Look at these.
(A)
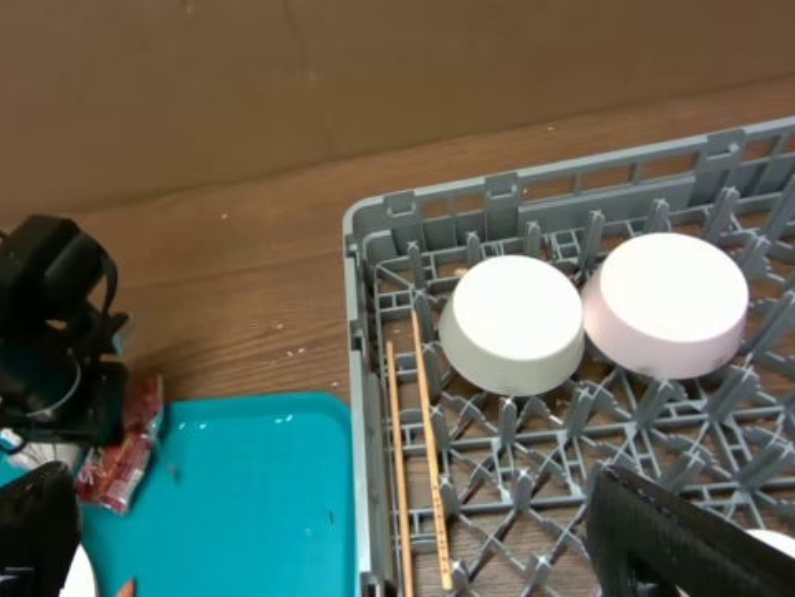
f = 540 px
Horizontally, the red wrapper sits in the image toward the left.
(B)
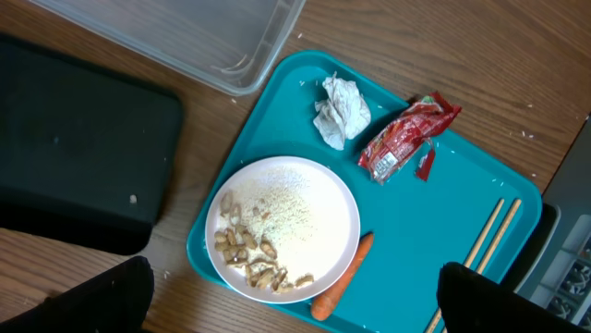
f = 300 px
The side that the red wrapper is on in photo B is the right.
